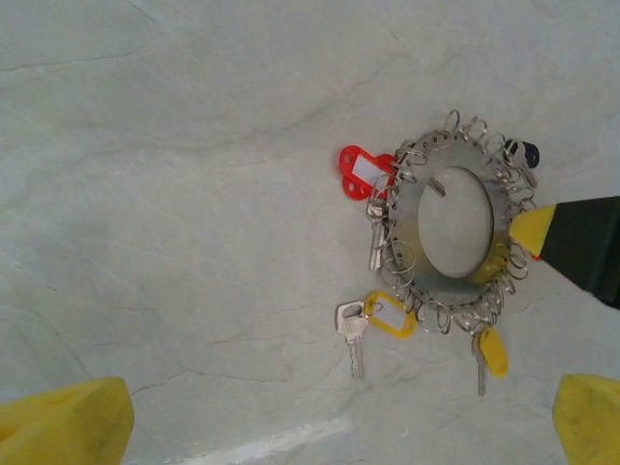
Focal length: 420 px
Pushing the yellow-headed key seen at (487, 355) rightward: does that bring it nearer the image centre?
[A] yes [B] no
[B]

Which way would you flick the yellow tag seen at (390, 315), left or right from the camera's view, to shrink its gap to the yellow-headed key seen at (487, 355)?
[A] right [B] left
[A]

